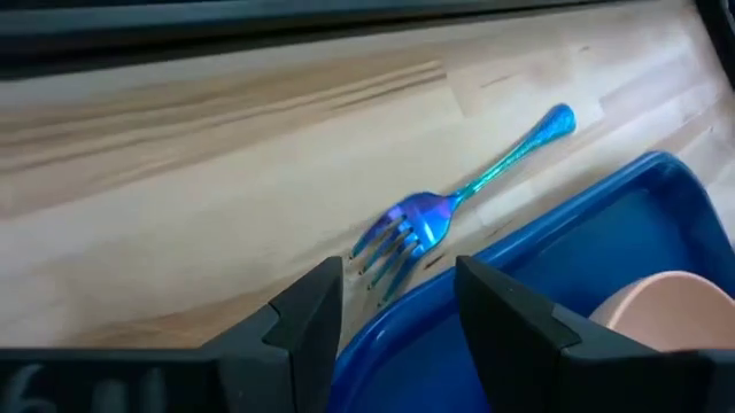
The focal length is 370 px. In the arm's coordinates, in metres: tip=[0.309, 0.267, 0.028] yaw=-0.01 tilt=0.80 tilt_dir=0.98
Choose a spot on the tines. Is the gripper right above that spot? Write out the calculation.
Tines: pixel (393, 243)
Going straight down, the gripper lands at: (353, 284)
Gap right in the image ~ 0.017 m
Gap up in the image ~ 0.017 m
Image right, in the arm's axes = (cos(yaw), sin(yaw)) = (cos(-0.01), sin(-0.01)) = (1.000, -0.010)
Image up, in the arm's axes = (-sin(yaw), cos(yaw)) = (0.010, 1.000)
Move = gap right * image right + gap up * image up = 0.017 * (1.000, -0.010) + 0.017 * (0.010, 1.000) = (0.017, 0.017) m
New position = tip + move = (0.309, 0.267) + (0.017, 0.017) = (0.326, 0.284) m
Length of the move = sqrt(0.017**2 + 0.017**2) = 0.024 m
Lined up (within 0.02 m)? 0.024 >= 0.02, so no
